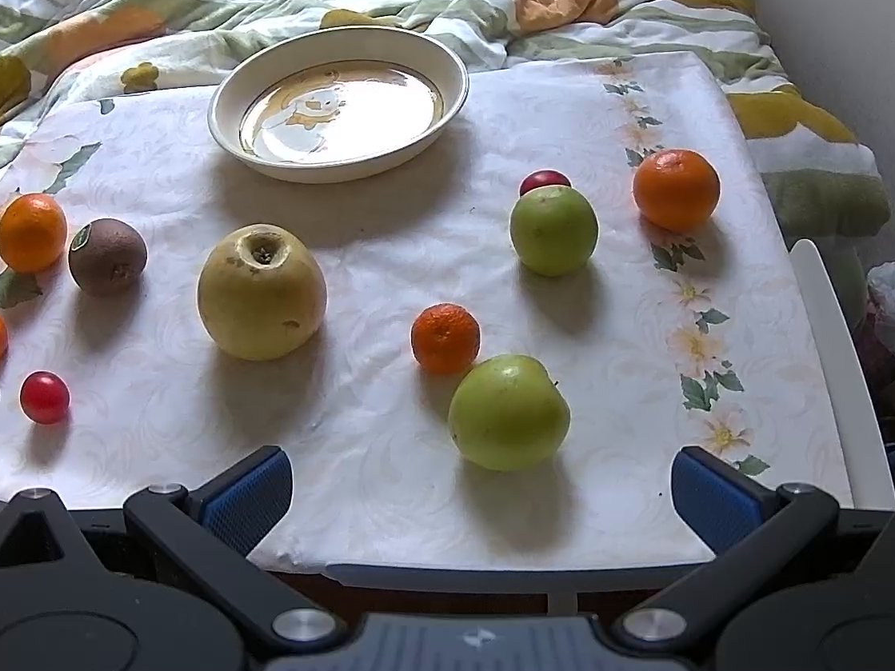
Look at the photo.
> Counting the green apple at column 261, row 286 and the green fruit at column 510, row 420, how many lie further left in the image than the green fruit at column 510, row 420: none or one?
One.
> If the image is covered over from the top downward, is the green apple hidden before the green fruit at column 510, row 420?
Yes.
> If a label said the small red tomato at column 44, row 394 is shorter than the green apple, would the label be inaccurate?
No.
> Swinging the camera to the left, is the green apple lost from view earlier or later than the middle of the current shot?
Later.
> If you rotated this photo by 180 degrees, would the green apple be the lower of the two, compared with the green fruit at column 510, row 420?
Yes.
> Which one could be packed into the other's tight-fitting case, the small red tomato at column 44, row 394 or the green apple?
The small red tomato.
